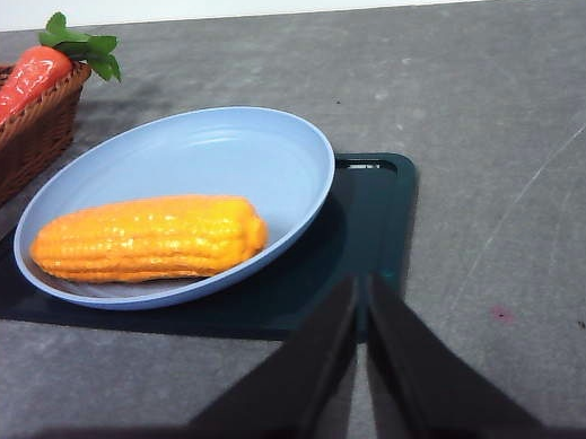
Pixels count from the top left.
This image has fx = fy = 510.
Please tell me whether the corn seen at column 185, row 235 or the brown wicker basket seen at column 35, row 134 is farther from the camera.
Probably the brown wicker basket.
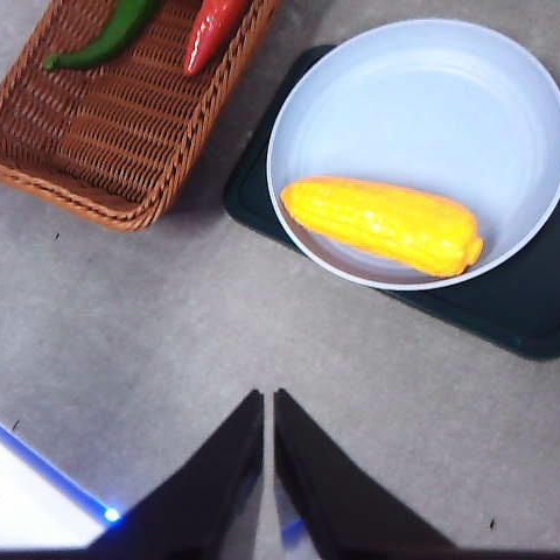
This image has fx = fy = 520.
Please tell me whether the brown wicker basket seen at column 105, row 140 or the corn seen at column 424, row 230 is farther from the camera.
Probably the brown wicker basket.
